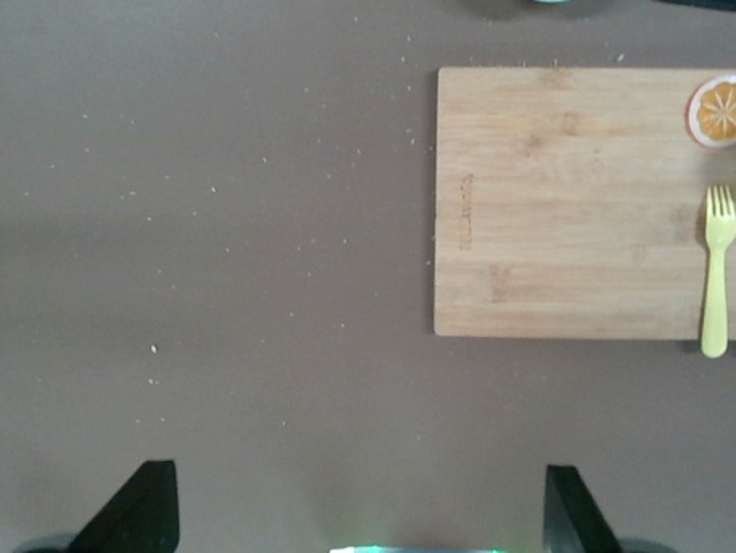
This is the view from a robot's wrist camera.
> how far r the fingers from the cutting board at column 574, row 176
41.1 cm in a straight line.
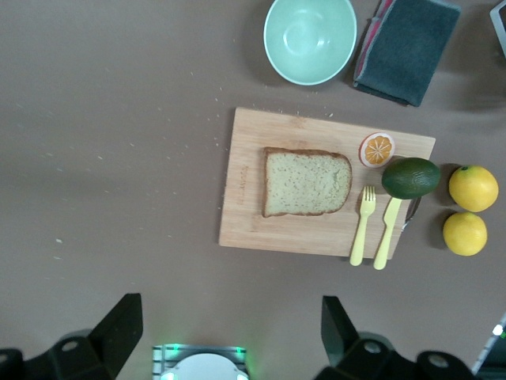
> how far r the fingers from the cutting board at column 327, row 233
40.8 cm in a straight line.
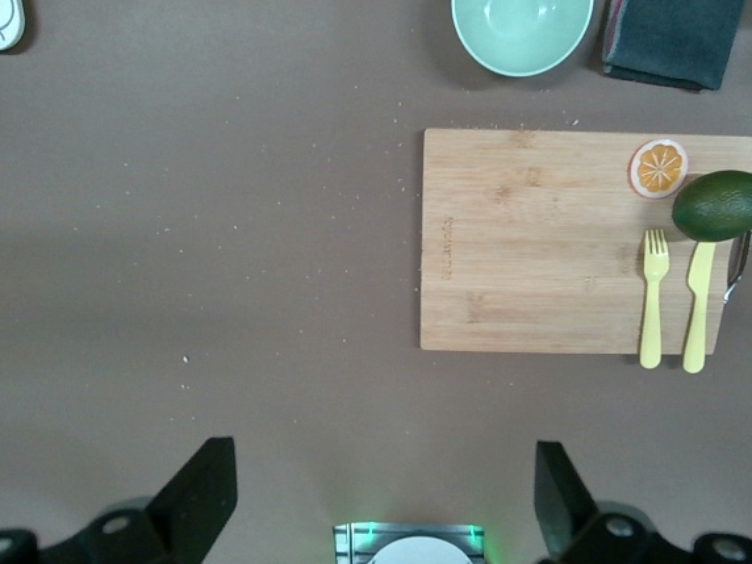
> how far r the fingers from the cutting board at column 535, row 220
39.1 cm in a straight line.
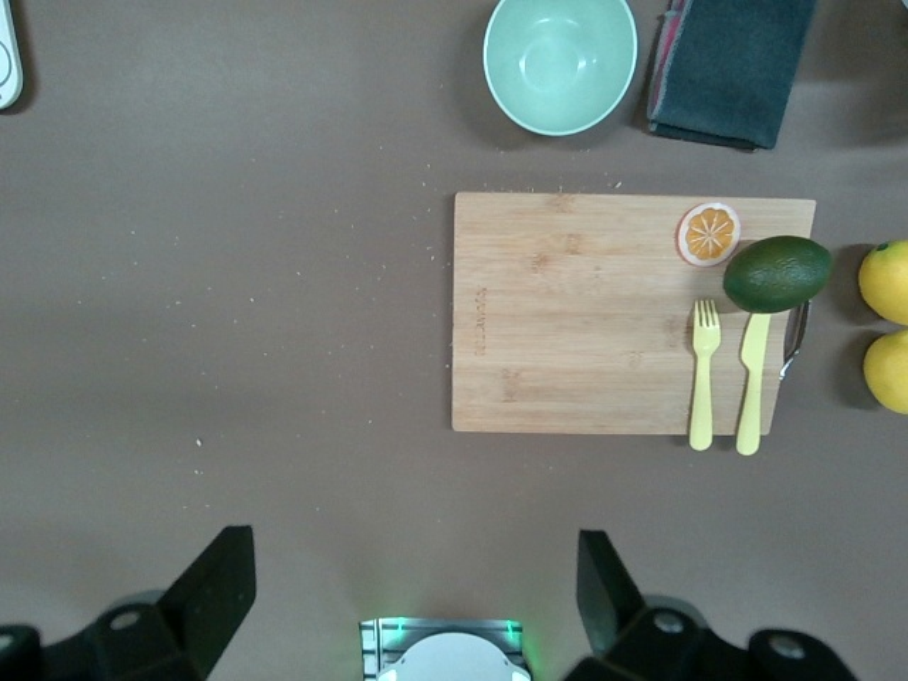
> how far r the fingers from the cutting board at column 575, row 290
39.0 cm in a straight line.
